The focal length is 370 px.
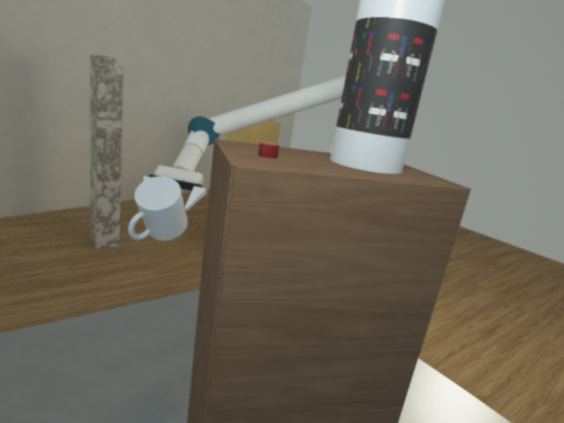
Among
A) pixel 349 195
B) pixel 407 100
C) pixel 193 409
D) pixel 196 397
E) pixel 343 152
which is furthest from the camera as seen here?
pixel 193 409

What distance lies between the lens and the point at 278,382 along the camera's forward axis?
1.344 ft

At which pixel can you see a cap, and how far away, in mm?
(269,150), 388 mm

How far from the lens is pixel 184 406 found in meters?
0.637

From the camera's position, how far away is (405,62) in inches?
14.85

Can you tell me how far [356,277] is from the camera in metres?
0.390

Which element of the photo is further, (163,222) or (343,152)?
(163,222)

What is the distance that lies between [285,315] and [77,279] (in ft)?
7.317

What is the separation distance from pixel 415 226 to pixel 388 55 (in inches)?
7.08

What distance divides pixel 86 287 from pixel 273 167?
2.190m

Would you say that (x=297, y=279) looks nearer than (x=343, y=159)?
Yes

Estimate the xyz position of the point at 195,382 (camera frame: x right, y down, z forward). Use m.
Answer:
(-0.121, 0.238, 0.512)

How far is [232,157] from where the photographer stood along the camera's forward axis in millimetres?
358

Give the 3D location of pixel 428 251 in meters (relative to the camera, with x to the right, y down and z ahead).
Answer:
(0.161, 0.044, 0.405)

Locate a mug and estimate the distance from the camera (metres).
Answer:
[159, 209], 0.651 metres

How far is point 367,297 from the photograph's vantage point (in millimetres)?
403

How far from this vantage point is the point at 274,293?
14.59 inches

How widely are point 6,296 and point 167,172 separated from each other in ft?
5.928

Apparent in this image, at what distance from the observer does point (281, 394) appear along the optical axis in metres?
0.416
